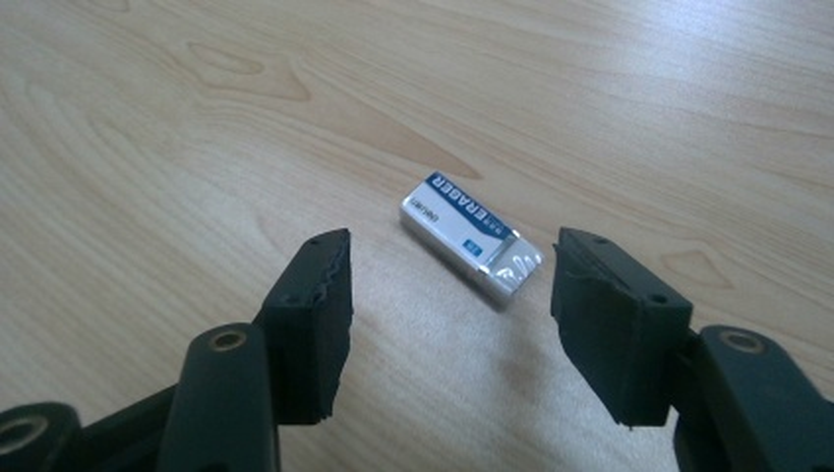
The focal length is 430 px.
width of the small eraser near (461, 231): 1.9 cm
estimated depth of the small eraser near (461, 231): 12.6 cm
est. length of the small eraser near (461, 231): 4.2 cm
